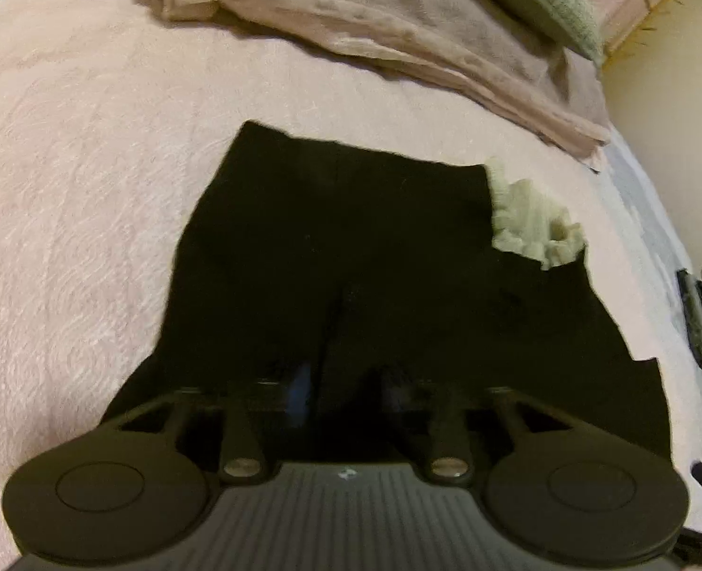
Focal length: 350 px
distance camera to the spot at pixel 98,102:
16.1 centimetres
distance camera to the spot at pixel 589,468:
5.4 centimetres
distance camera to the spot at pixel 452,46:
32.3 centimetres
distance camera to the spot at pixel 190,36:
22.7 centimetres
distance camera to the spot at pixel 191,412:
8.2 centimetres
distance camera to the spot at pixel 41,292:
11.0 centimetres
